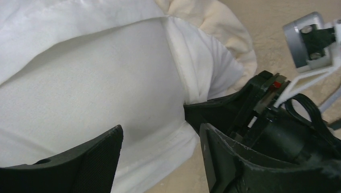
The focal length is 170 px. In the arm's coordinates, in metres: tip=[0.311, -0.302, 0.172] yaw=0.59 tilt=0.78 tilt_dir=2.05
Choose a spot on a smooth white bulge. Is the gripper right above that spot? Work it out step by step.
Smooth white bulge: pixel (92, 88)
Spot straight below the gripper: (160, 115)
Error right in the image ≈ -0.066 m
Error up in the image ≈ 0.031 m
Image right, in the arm's axes = (cos(yaw), sin(yaw)) = (cos(0.59), sin(0.59)) = (0.831, 0.556)
Image up, in the arm's axes = (-sin(yaw), cos(yaw)) = (-0.556, 0.831)
Move = error right × image right + error up × image up = -0.066 × (0.831, 0.556) + 0.031 × (-0.556, 0.831) = (-0.072, -0.011) m
Target = tip + move = (0.311, -0.302) + (-0.072, -0.011) = (0.239, -0.313) m
Length of the move = √((-0.072)² + (-0.011)²) = 0.073 m
Lined up (within 0.02 m)? 0.073 ≥ 0.02, so no
